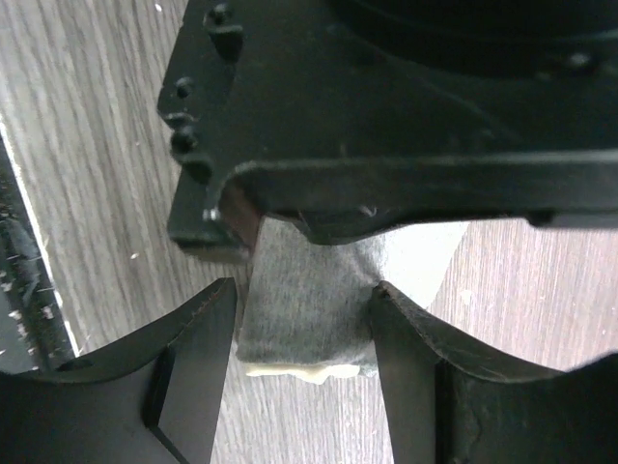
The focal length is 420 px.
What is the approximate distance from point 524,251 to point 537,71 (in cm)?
24.4

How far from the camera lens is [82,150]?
12.1cm

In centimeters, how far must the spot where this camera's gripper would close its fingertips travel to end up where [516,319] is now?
19.0

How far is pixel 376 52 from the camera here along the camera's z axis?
0.147 feet

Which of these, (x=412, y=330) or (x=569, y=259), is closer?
(x=412, y=330)

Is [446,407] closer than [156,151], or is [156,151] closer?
[446,407]

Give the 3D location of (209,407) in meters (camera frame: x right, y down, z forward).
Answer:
(-0.027, 0.047, 0.110)

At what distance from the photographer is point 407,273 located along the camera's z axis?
0.170 meters

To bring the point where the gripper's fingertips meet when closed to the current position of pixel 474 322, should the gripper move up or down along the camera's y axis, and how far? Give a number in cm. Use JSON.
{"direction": "down", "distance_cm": 3.4}

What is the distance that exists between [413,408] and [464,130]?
7.0 centimetres

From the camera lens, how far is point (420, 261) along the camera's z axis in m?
0.175

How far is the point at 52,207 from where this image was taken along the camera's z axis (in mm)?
122

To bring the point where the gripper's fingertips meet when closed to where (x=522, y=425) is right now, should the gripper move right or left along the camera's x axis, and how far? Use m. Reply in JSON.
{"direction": "right", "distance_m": 0.029}

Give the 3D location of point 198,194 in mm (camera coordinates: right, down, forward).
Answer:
(-13, -4, 49)

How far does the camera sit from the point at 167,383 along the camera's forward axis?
3.06 inches

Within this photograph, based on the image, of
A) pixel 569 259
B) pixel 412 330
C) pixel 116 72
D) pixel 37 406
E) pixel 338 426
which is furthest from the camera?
pixel 569 259

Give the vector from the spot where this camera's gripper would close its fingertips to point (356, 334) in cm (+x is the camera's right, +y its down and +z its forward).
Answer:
(2.1, 1.8, 0.5)

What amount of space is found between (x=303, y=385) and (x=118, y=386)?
0.146m

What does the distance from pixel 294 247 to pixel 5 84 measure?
0.093 metres

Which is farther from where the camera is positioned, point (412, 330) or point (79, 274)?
point (79, 274)

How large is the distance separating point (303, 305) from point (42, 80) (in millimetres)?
103

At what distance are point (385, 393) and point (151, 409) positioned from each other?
0.073 metres

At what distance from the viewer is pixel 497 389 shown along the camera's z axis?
5.0 cm

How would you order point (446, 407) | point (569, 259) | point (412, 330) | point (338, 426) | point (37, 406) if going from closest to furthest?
point (37, 406) < point (446, 407) < point (412, 330) < point (338, 426) < point (569, 259)

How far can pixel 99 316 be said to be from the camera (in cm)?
13.8

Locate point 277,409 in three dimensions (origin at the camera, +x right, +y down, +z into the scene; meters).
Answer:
(-0.014, 0.081, 0.190)

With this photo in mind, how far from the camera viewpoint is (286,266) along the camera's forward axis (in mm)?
144
